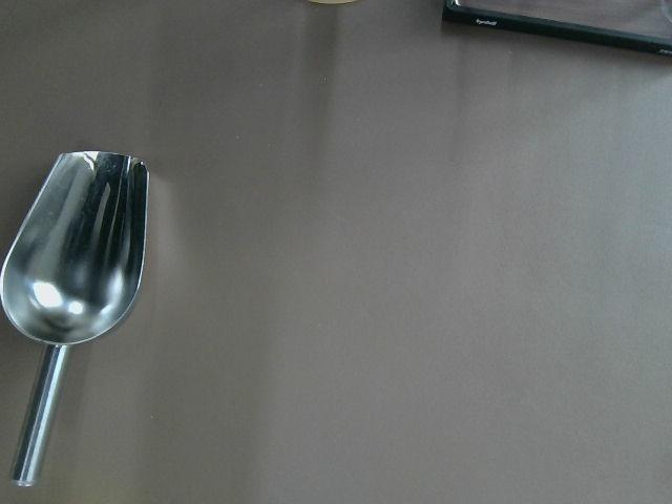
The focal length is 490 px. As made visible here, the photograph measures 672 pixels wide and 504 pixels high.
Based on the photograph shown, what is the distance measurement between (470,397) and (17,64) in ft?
1.46

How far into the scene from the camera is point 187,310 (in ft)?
1.24

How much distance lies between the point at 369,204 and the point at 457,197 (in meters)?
0.07

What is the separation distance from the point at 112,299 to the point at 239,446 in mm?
149

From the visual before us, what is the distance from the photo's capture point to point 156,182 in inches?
15.02

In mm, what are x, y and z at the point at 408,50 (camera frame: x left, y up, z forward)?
(-57, 158, 383)

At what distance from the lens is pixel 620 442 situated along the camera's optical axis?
37.5 cm

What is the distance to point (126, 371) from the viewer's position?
1.239ft

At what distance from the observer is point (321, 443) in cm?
37.7

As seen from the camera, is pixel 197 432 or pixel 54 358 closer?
pixel 54 358

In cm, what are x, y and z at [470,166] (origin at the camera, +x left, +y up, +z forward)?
(-10.5, 6.6, 38.1)

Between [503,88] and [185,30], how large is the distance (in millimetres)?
256

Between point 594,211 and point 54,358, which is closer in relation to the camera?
point 54,358

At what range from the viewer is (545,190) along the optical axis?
0.38 metres

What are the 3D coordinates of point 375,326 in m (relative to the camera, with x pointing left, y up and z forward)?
(-0.030, -0.059, 0.378)

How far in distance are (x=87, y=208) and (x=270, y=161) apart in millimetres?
142

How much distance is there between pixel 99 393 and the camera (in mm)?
377

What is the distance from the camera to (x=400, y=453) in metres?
0.38

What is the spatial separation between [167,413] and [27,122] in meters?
0.25

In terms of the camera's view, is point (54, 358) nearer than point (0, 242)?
Yes

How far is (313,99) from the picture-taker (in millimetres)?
383
